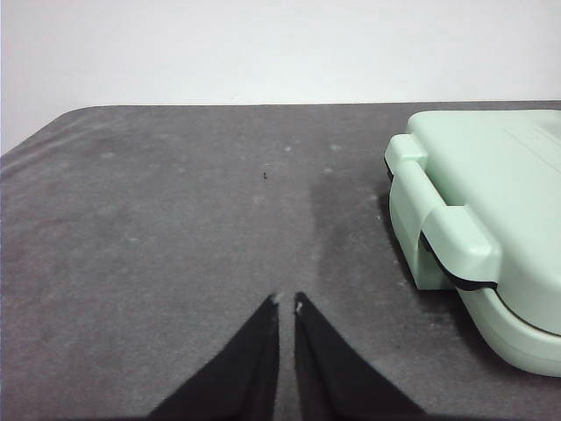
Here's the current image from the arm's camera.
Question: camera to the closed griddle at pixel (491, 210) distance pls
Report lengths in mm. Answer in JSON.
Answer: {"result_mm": 235}

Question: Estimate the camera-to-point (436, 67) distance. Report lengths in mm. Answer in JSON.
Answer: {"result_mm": 678}

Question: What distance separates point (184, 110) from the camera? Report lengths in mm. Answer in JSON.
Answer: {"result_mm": 685}

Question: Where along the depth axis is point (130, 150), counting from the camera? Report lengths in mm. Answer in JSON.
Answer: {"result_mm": 537}

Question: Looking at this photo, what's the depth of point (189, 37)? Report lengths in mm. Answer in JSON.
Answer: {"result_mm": 641}

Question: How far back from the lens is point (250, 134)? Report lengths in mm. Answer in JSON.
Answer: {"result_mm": 580}

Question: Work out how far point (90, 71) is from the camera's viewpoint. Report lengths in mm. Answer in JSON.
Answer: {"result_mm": 665}

